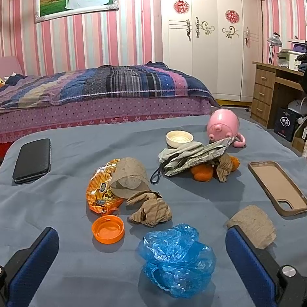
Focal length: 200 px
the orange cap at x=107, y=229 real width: 4.1 cm
